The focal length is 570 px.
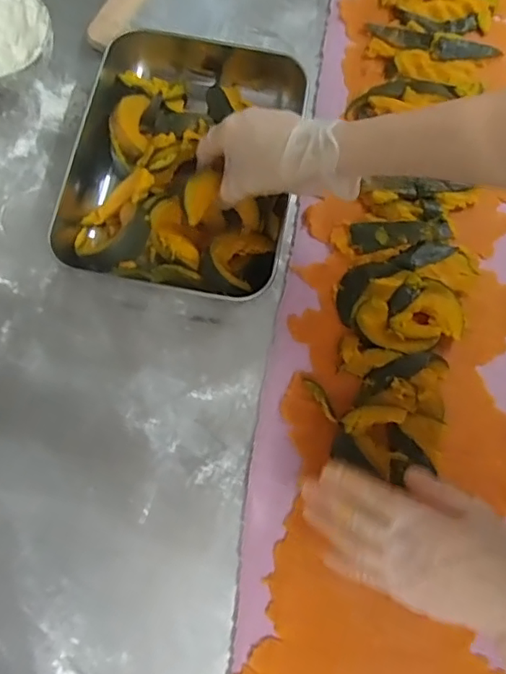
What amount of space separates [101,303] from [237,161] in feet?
0.584

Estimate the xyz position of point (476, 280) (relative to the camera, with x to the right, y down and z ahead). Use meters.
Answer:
(0.204, -0.053, 0.513)

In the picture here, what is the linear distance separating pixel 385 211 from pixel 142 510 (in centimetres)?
33.7

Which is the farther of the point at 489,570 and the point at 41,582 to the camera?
the point at 41,582

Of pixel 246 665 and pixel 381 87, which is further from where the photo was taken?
pixel 381 87

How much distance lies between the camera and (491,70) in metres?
0.567

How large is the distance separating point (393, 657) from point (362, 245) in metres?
0.332

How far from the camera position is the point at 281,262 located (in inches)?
20.62

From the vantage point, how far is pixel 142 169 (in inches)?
19.81

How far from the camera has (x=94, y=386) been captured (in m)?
0.494

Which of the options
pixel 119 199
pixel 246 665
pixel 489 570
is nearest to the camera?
pixel 489 570

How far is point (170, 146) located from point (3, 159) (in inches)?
6.55

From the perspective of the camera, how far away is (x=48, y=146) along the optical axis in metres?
0.542

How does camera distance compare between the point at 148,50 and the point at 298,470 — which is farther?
the point at 148,50

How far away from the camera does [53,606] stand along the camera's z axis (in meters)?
0.461

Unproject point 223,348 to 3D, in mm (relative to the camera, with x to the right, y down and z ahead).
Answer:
(-26, 9, 507)

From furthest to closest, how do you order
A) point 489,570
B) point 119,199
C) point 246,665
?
point 119,199, point 246,665, point 489,570

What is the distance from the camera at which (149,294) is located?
0.513m

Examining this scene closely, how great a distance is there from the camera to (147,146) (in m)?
0.511

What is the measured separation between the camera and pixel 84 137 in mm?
522

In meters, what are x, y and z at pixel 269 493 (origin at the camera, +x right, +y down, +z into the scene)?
(0.014, 0.127, 0.475)

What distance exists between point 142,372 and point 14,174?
232 mm

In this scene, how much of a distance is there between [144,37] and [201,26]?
0.089 metres
